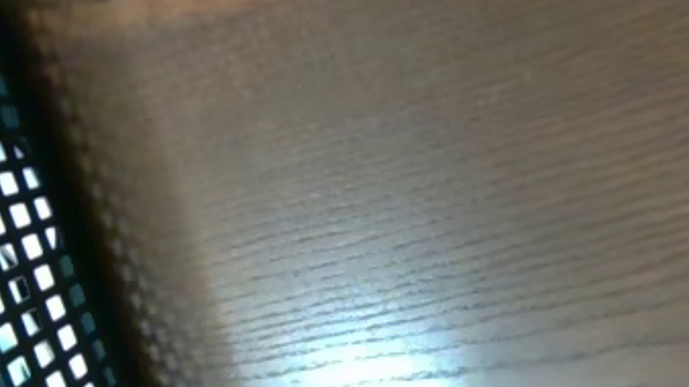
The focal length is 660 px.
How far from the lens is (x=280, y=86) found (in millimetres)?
263

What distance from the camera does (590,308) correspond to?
0.830 feet

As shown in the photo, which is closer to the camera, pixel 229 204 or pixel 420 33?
pixel 420 33

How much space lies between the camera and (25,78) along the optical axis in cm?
27.8

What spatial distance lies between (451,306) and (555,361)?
4.8cm

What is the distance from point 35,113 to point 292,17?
0.112 m

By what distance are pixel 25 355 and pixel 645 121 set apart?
0.234 m

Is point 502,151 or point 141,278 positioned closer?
point 502,151

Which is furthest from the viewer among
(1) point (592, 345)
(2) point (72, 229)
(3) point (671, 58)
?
(2) point (72, 229)

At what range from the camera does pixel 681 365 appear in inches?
9.82

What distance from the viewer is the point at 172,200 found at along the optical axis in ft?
0.920

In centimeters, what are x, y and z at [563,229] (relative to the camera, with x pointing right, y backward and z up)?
(8.5, -25.0, -1.4)

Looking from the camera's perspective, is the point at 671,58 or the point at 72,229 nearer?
the point at 671,58

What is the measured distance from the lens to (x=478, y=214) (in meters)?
0.256

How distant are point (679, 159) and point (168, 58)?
200 millimetres

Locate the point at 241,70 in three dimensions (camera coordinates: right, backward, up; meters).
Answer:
(-0.039, -0.265, 0.048)

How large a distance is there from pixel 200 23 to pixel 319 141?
0.212ft

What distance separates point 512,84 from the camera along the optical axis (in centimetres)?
24.4

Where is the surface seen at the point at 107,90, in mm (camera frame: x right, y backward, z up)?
(-95, -277, 41)

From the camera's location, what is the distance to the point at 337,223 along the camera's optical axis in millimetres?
268

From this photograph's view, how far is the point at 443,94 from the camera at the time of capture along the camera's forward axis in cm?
25.0

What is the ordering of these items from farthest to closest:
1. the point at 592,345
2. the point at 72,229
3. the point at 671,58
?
1. the point at 72,229
2. the point at 592,345
3. the point at 671,58
